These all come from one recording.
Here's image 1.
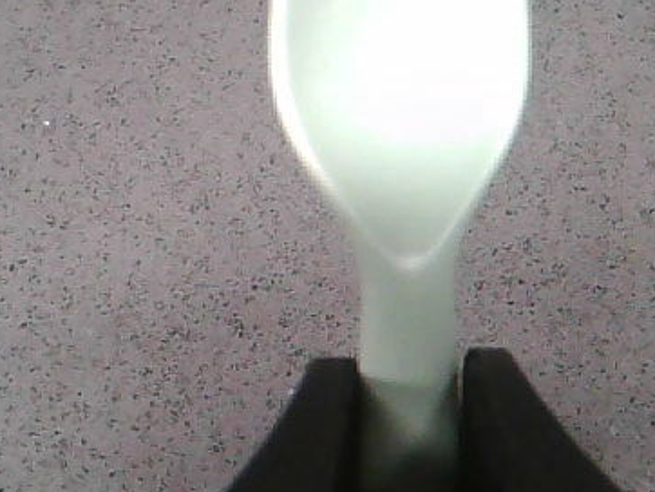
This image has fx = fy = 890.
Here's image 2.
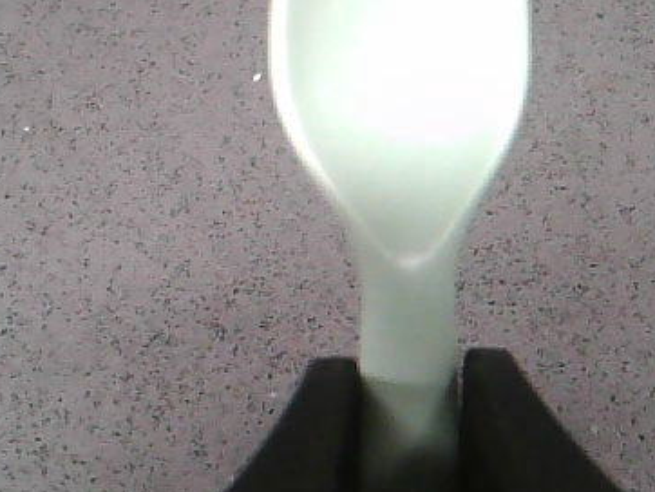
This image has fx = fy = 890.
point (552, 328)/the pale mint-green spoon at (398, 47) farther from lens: point (552, 328)
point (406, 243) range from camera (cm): 11.2
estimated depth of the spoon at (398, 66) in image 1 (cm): 10.7
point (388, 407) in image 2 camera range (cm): 11.1
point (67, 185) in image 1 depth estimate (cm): 43.6
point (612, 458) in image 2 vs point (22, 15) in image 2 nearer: point (612, 458) in image 2
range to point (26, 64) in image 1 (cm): 45.8
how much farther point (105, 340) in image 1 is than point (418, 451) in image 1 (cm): 30.1
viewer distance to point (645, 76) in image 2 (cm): 43.0
